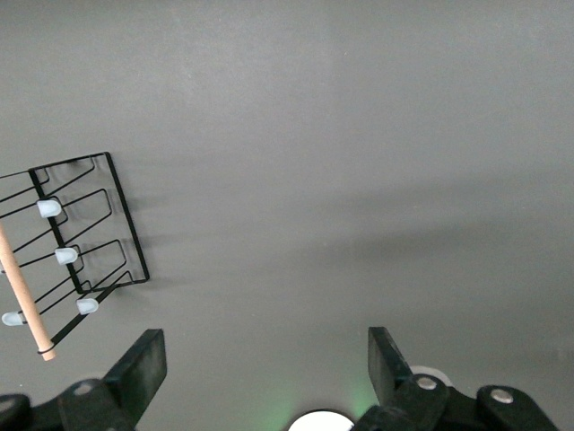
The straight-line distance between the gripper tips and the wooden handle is 0.410 m.
